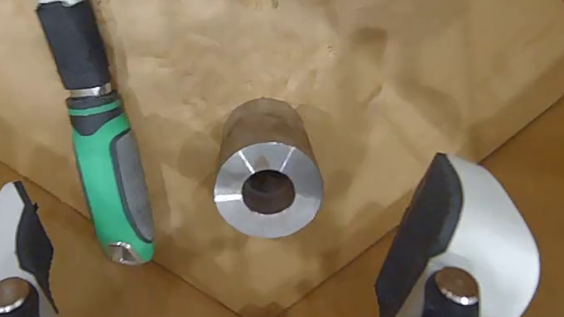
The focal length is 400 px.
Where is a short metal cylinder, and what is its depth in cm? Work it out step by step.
Location: (270, 183)
Opposite edges: (218, 160), (320, 176)
Span in pixels = √((320 - 218)² + (176 - 160)²) = 103 px
True span ≈ 3.5 cm
Depth = focal length × true span / span in pixels = 400 × 3.5 / 103 = 13.6 cm
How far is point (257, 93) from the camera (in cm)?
17.4
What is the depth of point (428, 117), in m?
0.178
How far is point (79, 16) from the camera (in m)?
0.147
